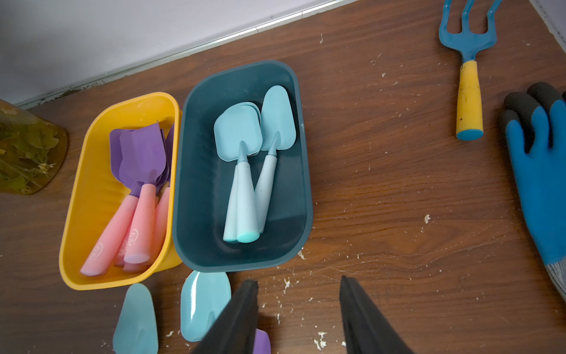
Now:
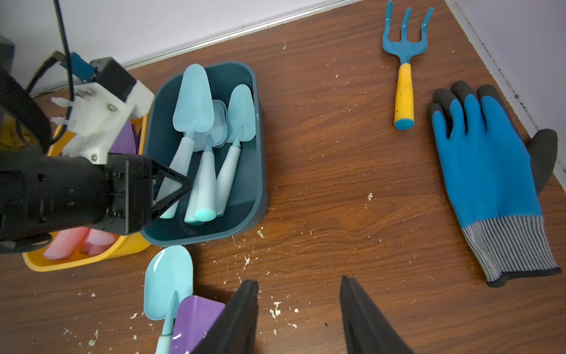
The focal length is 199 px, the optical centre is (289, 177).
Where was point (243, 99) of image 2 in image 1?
[278, 101]
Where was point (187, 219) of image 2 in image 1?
[225, 238]
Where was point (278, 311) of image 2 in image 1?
[323, 343]
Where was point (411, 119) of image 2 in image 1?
[480, 129]
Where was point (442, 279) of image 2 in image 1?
[518, 322]
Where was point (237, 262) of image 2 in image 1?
[276, 284]
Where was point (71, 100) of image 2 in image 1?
moved
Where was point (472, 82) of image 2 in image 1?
[554, 82]
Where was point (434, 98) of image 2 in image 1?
[506, 103]
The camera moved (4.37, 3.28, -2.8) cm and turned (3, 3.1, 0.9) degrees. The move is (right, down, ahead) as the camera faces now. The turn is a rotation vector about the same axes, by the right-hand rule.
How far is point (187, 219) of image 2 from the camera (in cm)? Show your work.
Match in image 1: (225, 238)
Lens distortion: small
With the camera's turn undone = (225, 238) rotated by (-3, -3.1, -0.9) degrees = (213, 252)
Parallax in y = 252 - 219 = 33 px
Pixels from centre = 252 - 177 = 75 px
Depth = (focal length * move down - pixels from centre * move ahead) / parallax = (199 * 3.28 - 75 * (-2.8)) / 33 = (652.72 - (-210)) / 33 = 862.72 / 33 = 26.1 cm
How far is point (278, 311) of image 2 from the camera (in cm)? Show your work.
Match in image 1: (323, 343)
Lens distortion: small, but non-square pixels can throw off triangulation
Depth ~ 24.9 cm
